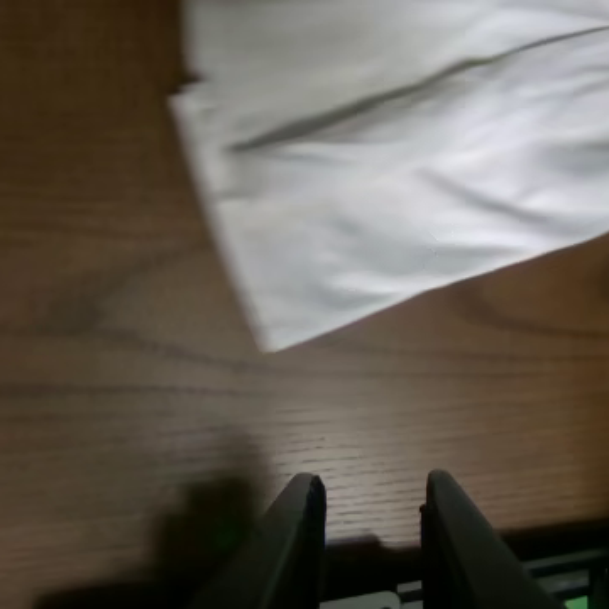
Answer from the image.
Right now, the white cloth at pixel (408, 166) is 8.3 inches from the gripper tips.
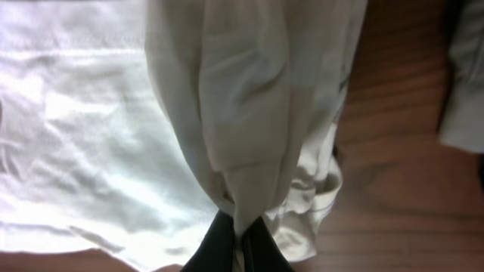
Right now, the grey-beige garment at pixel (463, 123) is 4.3 inches from the gripper tips.
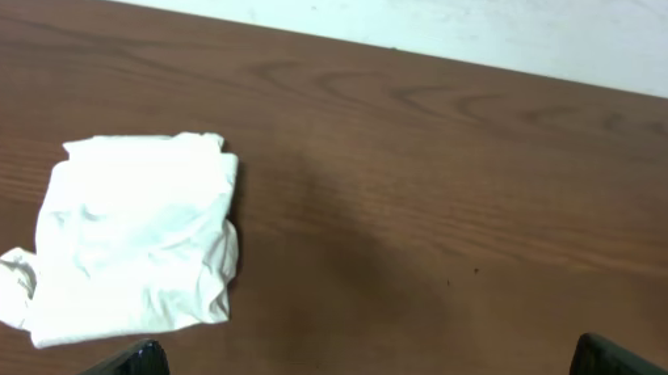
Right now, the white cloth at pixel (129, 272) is 12.4 inches from the gripper tips.
